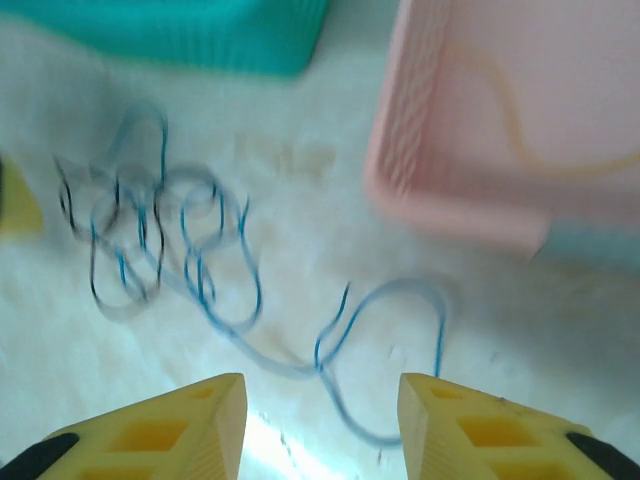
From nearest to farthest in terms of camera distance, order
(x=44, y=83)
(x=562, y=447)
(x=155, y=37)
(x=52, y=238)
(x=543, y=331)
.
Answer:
(x=562, y=447), (x=543, y=331), (x=155, y=37), (x=52, y=238), (x=44, y=83)

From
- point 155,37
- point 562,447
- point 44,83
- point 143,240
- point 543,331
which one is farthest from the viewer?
point 44,83

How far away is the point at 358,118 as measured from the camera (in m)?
0.248

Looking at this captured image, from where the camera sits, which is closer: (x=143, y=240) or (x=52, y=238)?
(x=143, y=240)

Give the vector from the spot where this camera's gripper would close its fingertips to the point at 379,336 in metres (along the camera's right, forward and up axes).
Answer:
(0.032, 0.123, -0.015)

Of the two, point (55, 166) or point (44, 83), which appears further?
point (44, 83)

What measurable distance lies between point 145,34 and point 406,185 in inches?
6.43

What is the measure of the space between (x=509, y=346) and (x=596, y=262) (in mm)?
59

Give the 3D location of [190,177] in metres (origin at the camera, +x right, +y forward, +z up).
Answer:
(-0.091, 0.277, 0.047)

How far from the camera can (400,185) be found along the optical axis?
19.7 cm

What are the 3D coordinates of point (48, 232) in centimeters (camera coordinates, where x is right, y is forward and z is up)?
(-21.4, 30.7, 0.9)

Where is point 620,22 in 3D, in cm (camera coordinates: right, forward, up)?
(16.1, 21.0, 11.9)

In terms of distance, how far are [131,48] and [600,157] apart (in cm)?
28.8

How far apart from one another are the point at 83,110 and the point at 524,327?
360 mm

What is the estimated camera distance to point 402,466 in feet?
0.655

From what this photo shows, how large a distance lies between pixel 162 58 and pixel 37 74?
0.165 m

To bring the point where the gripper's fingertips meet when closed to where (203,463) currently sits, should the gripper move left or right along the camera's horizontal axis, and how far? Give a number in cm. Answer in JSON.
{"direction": "left", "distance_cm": 2.0}

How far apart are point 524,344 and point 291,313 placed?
0.412 ft

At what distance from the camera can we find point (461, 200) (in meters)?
0.216

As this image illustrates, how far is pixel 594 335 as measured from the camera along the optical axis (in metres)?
0.187

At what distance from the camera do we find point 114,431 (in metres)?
0.066

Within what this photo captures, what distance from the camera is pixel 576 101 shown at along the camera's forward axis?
0.208 meters

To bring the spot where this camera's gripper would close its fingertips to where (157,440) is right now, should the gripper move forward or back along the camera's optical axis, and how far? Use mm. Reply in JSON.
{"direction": "back", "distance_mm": 21}

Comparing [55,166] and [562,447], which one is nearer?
[562,447]

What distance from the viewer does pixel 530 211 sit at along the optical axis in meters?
0.205

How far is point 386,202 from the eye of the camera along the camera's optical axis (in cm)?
14.4

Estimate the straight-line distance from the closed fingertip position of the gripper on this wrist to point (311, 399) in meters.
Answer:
0.137
